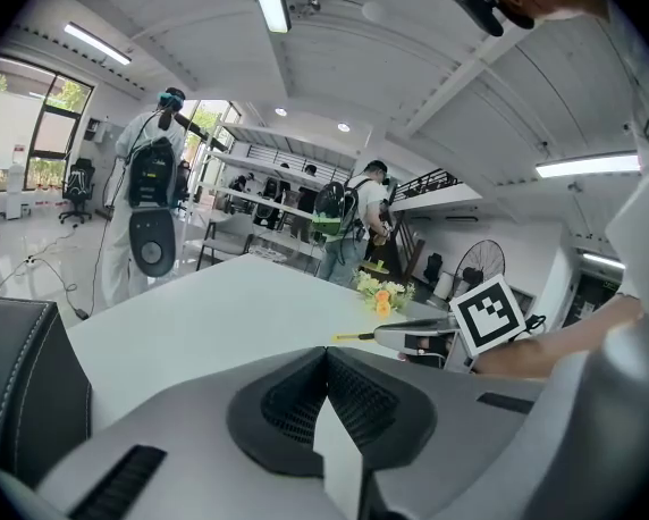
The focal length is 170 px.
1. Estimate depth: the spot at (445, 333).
6.5 inches
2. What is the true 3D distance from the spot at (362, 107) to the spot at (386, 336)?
122.2 inches
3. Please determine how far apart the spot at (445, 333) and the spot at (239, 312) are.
13.0 inches
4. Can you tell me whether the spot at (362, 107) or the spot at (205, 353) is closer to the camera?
The spot at (205, 353)
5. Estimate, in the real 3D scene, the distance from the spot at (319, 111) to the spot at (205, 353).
123.1 inches
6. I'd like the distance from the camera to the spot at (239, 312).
11.8 inches
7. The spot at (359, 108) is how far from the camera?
82.7 inches
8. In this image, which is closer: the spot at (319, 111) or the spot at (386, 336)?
The spot at (386, 336)
